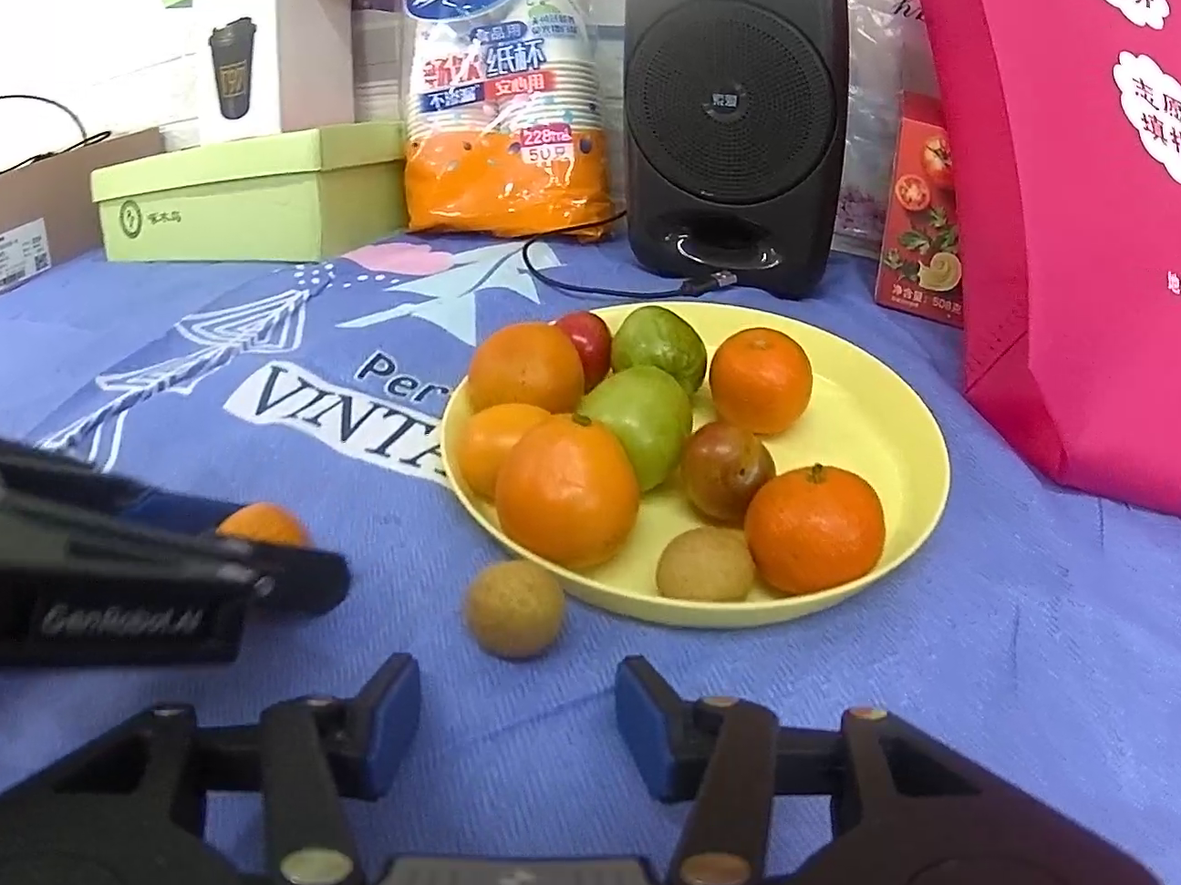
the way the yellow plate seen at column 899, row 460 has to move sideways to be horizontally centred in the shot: left.
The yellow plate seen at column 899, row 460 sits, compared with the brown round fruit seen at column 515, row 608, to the right in the photo.
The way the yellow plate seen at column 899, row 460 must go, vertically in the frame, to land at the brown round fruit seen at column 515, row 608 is down.
